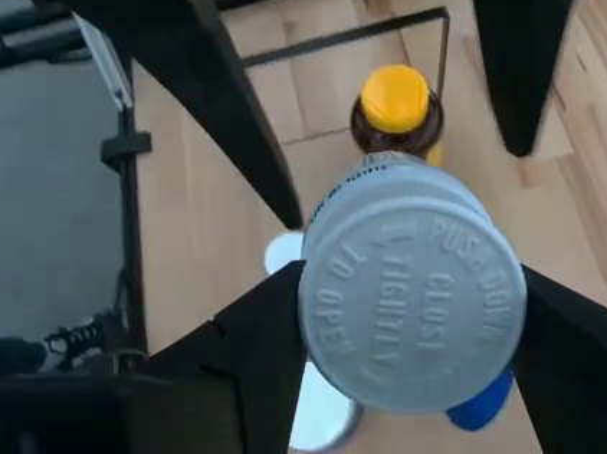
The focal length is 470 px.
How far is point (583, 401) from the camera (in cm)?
7.2
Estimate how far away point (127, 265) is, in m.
0.494
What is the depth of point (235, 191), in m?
0.513
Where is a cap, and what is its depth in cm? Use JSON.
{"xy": [394, 88], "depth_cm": 32.8}
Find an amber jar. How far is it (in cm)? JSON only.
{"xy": [399, 115], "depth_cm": 32.3}
